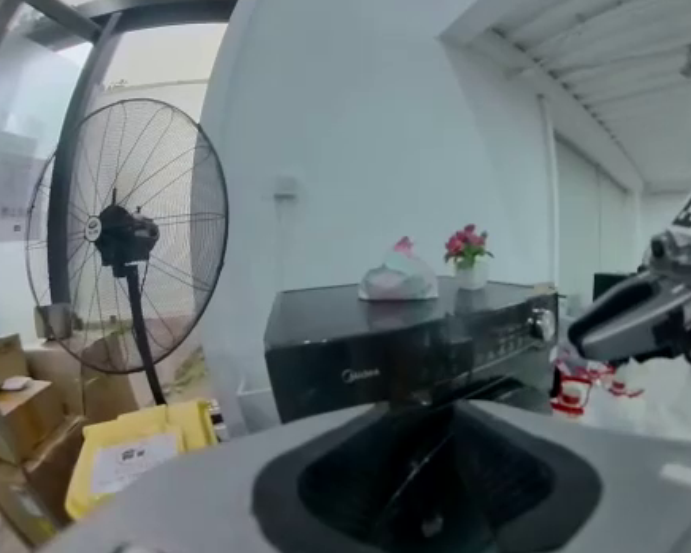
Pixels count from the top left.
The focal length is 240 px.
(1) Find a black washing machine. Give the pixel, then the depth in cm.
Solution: (377,344), 29 cm
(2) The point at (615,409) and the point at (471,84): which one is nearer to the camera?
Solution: The point at (615,409)
